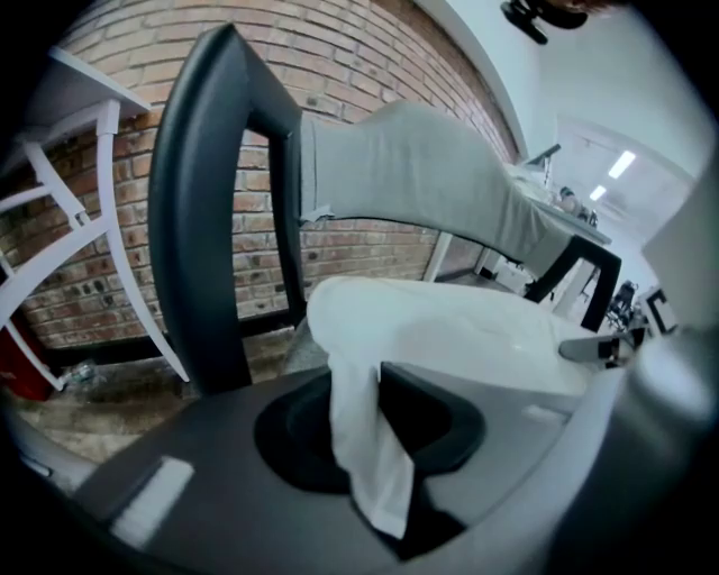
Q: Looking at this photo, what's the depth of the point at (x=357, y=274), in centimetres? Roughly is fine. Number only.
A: 76
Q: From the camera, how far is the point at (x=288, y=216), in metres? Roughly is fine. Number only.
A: 0.14
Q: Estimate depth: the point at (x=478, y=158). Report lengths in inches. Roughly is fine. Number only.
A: 11
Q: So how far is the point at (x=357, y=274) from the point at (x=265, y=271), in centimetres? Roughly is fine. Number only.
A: 39
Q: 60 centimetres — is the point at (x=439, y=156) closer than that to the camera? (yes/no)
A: Yes
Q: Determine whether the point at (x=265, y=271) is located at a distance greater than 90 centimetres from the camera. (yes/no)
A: No
